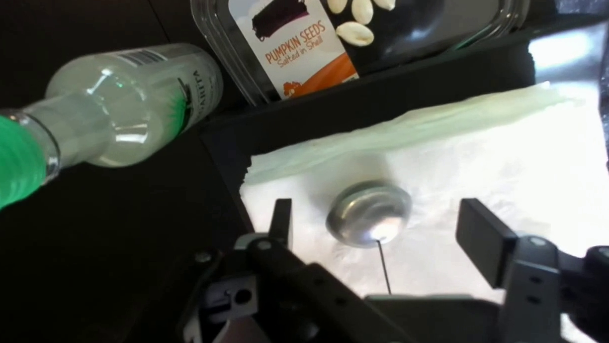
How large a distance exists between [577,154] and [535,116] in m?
0.03

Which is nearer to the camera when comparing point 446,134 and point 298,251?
point 446,134

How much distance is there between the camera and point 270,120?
0.21 m

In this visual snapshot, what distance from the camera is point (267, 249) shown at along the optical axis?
0.382ft

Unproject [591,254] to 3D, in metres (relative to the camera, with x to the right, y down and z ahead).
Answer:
(0.089, 0.026, 0.111)

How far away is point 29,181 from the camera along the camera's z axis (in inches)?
4.18

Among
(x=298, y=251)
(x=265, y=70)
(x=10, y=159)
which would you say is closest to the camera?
(x=10, y=159)

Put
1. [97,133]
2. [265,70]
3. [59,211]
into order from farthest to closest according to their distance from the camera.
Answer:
[59,211] → [265,70] → [97,133]

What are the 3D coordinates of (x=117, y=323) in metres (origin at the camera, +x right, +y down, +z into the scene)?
(-0.176, 0.143, 0.346)

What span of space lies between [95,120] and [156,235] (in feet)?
0.60

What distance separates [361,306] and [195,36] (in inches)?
8.21

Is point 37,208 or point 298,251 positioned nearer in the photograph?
point 298,251

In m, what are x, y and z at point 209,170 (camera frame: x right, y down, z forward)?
(-0.071, -0.001, 0.273)

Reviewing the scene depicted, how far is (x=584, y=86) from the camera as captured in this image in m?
0.19

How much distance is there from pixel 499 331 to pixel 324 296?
3.8 centimetres

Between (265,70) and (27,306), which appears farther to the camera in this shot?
(27,306)

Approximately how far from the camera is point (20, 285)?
33.9cm

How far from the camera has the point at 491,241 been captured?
133 millimetres

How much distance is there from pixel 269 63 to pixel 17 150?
156 millimetres

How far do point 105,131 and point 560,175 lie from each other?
194 millimetres

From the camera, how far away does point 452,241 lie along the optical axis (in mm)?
185

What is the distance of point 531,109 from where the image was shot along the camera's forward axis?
162mm

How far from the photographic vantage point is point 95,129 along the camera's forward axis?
135mm
